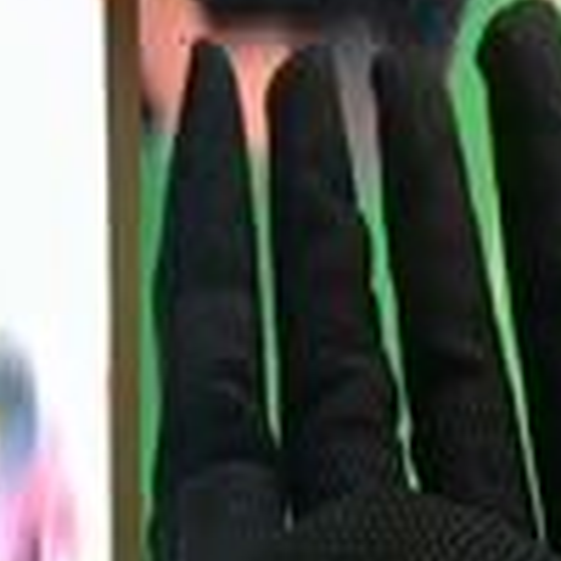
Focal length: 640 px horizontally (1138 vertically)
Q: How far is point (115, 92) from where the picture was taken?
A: 44.3 cm
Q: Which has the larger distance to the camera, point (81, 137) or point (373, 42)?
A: point (373, 42)
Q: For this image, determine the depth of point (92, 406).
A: 42.3 cm
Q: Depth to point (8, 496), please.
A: 34.0 cm
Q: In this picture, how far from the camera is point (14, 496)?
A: 34.3 cm
